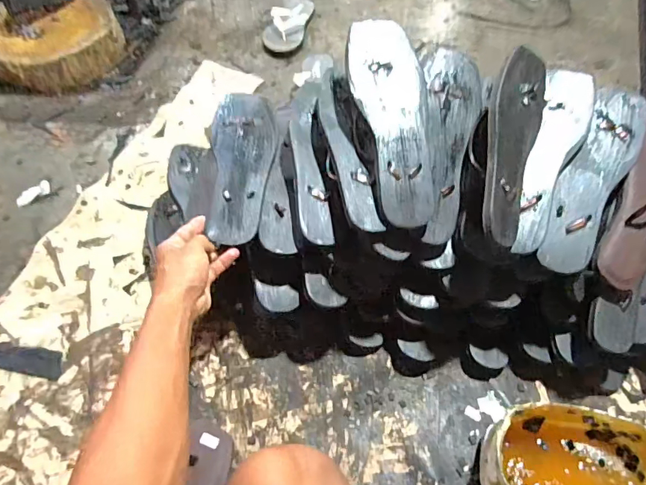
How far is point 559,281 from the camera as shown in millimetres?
581

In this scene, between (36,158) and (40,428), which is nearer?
(40,428)

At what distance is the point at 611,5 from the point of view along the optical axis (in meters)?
1.246

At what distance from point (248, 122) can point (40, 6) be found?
0.950 m

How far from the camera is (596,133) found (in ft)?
1.904

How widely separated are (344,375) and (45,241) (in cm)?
60.3

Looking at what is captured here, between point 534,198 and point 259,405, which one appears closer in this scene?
point 534,198

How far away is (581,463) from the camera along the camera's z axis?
52.9cm

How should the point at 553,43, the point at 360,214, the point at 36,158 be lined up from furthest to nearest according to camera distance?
1. the point at 553,43
2. the point at 36,158
3. the point at 360,214

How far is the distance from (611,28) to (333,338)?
1159 millimetres

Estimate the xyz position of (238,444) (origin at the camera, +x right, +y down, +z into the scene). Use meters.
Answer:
(-0.118, 0.286, 0.610)

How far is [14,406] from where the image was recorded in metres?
0.675

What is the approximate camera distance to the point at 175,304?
18.34 inches

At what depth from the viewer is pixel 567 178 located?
0.565m

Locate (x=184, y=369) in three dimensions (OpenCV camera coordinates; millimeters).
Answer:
(-135, 126, 437)

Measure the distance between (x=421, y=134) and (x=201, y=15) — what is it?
997mm

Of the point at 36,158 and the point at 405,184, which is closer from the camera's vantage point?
the point at 405,184

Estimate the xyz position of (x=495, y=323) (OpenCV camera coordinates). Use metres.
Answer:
(0.257, 0.121, 0.635)

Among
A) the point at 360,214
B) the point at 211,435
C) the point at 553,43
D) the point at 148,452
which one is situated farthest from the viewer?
the point at 553,43

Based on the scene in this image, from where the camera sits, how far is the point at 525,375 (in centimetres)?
63.9

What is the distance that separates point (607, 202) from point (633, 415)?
30.9cm

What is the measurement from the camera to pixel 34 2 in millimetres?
1252

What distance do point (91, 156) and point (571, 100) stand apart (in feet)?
2.948
